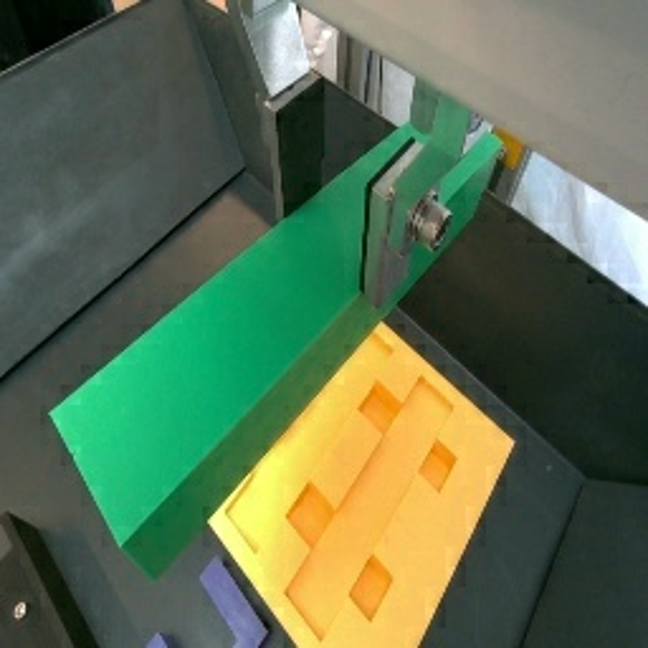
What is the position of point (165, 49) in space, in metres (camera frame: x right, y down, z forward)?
(-0.205, -0.280, 0.533)

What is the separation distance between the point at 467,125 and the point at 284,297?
0.07 meters

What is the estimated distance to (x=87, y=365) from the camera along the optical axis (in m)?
0.46

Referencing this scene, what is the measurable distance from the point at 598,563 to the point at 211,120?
0.60 metres

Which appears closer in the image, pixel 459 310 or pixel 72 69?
pixel 459 310

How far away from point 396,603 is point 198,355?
0.27m

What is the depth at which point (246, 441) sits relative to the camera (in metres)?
0.12

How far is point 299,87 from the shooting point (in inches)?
5.05

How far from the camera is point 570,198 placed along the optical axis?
41.6cm

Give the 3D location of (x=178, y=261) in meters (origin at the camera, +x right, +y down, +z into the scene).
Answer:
(-0.186, -0.062, 0.531)

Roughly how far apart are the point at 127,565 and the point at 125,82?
0.44 m

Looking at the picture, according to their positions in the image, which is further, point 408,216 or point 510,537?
point 510,537

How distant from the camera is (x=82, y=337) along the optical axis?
0.48 m

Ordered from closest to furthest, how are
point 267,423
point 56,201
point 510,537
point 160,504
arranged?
point 160,504 < point 267,423 < point 510,537 < point 56,201

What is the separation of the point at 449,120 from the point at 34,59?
1.796 feet

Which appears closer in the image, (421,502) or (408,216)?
(408,216)

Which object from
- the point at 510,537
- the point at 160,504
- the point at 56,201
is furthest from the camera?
the point at 56,201

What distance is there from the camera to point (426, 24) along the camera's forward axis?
0.06 m

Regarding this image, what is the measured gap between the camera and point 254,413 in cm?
11.8

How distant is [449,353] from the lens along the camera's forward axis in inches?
18.74

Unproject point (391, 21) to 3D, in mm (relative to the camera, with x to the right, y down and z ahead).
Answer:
(13, -40, 68)

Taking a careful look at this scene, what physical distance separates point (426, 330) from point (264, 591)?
29.1 cm

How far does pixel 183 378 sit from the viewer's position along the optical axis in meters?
0.12
